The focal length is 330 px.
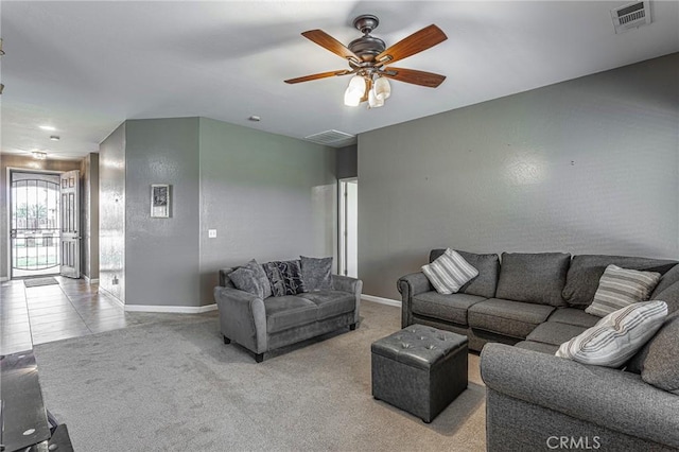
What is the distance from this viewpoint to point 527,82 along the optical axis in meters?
3.58

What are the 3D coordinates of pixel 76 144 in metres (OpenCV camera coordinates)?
(-5.03, -1.55, 6.39)

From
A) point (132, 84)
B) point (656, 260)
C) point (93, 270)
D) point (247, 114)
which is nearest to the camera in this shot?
point (656, 260)

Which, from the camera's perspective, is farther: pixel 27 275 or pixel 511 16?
pixel 27 275

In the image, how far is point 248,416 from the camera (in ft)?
7.32

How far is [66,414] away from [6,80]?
339cm

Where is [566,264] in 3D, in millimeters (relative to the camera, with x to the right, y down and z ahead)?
(2250, 385, 3314)

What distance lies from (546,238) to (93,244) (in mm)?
8149

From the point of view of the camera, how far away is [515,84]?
3631 millimetres

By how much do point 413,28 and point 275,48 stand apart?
1.15m

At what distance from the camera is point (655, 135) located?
122 inches

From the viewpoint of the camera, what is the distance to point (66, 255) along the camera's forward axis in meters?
7.79

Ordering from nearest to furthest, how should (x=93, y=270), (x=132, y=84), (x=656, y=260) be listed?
(x=656, y=260) → (x=132, y=84) → (x=93, y=270)

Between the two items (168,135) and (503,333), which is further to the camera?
(168,135)

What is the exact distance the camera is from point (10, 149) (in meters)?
6.64

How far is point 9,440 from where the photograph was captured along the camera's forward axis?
108cm

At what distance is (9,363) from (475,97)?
4.57 m

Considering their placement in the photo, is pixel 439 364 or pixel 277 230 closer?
pixel 439 364

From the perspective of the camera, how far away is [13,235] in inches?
289

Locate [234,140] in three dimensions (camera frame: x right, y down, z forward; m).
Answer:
(-1.63, -1.33, 5.20)

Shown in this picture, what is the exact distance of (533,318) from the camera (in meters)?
2.88

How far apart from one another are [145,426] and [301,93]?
3425 millimetres

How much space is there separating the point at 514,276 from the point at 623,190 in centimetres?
131
